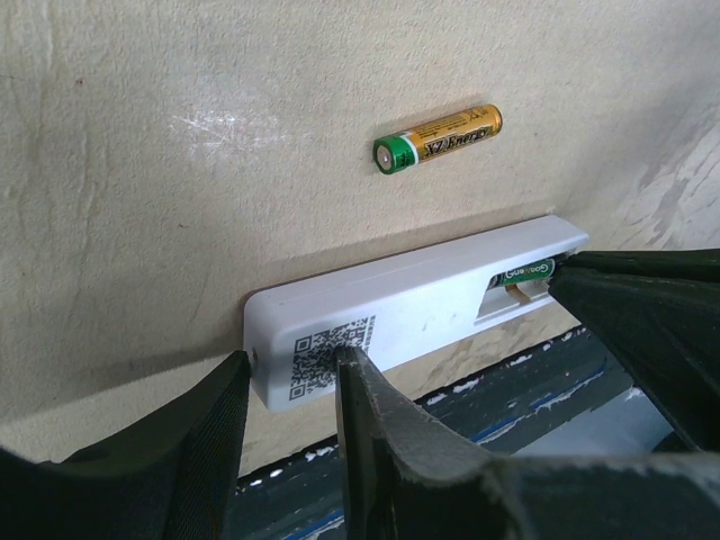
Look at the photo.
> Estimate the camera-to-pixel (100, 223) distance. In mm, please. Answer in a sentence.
It's about 106 mm away.
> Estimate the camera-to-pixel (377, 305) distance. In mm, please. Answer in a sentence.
It's about 148 mm away.
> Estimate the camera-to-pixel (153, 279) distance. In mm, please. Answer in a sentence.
It's about 121 mm away.
